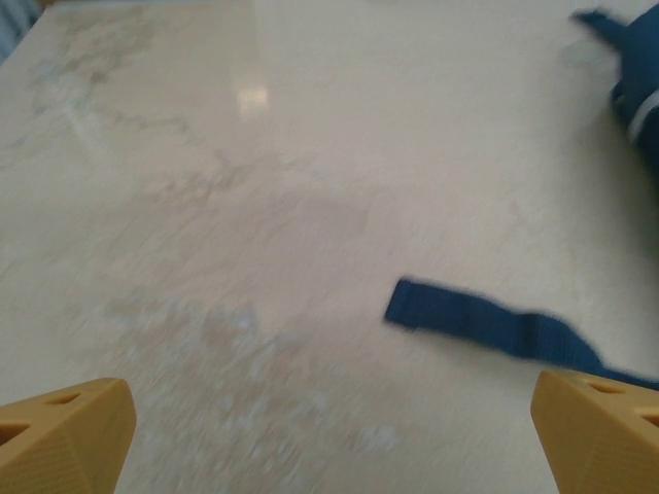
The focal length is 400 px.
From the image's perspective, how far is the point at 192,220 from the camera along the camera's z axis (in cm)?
22.2

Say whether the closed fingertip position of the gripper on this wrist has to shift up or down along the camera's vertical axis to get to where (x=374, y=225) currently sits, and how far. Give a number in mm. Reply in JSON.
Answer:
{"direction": "up", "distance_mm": 44}

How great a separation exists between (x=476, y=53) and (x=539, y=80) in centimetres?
5.5

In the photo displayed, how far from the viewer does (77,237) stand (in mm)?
219

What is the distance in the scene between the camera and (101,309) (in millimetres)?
191

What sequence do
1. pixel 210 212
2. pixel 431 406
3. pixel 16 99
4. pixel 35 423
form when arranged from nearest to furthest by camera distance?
pixel 35 423 < pixel 431 406 < pixel 210 212 < pixel 16 99

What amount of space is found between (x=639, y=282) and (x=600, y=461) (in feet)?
0.51

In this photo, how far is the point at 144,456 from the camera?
0.15 metres

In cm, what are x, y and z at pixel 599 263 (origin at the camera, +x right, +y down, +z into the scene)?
(13.5, 1.0, 19.6)

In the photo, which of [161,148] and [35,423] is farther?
[161,148]

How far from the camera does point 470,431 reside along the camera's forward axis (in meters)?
0.15

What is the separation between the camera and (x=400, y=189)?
0.23 m

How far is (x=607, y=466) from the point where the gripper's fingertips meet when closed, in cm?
5.5

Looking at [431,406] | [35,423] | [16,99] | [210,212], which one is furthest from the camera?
[16,99]

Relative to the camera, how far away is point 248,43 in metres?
0.34

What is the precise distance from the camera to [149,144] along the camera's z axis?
26.3cm

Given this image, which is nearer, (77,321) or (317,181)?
(77,321)

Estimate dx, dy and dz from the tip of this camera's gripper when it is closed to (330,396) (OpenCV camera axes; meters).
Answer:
(0.001, 0.028, 0.069)

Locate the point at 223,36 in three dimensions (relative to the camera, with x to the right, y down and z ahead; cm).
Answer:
(-8.9, -18.2, 34.9)

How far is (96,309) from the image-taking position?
0.19 metres

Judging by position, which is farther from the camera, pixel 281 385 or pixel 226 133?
pixel 226 133

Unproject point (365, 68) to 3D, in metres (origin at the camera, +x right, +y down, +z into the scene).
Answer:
(0.031, -0.136, 0.308)

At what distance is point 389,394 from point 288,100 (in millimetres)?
212

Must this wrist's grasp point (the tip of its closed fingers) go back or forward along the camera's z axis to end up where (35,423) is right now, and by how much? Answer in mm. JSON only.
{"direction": "back", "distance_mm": 23}

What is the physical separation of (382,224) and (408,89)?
130 mm

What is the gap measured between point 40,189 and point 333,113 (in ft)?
0.62

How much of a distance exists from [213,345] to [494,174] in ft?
0.60
